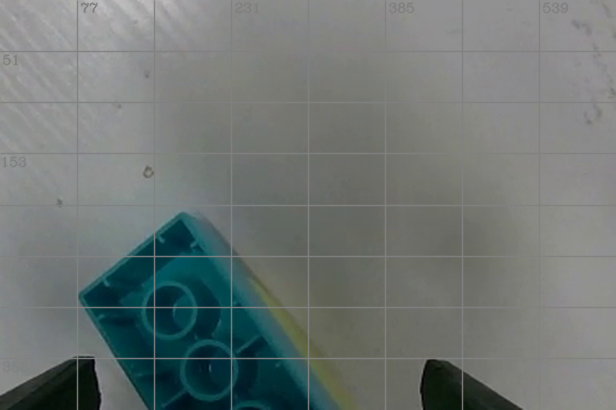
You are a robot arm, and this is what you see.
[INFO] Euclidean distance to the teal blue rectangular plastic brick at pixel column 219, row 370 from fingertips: 1.2 centimetres
